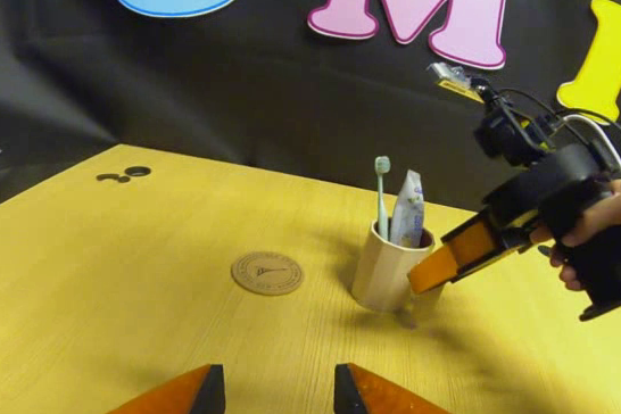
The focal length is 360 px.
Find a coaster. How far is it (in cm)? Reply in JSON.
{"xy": [267, 273], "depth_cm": 45.0}
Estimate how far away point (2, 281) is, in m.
0.337
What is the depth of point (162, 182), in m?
0.651
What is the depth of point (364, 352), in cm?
34.3
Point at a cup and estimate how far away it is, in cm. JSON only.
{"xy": [389, 268], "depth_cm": 37.4}
